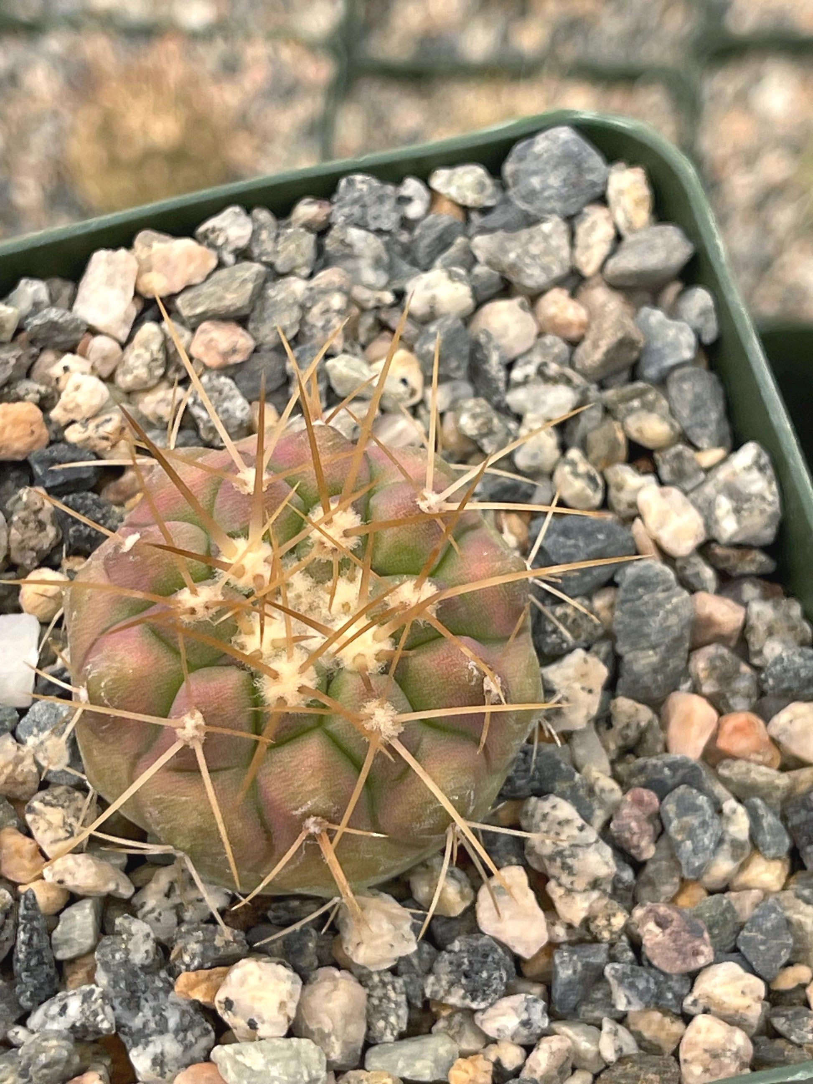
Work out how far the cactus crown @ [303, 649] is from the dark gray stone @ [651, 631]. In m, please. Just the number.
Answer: 0.044
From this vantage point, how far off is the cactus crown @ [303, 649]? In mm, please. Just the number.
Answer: 116
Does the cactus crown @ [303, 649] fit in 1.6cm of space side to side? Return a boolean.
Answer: false
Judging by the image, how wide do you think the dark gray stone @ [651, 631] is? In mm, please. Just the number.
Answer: 7
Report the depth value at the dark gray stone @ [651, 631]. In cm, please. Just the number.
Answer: 14.9
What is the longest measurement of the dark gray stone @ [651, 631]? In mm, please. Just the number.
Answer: 13
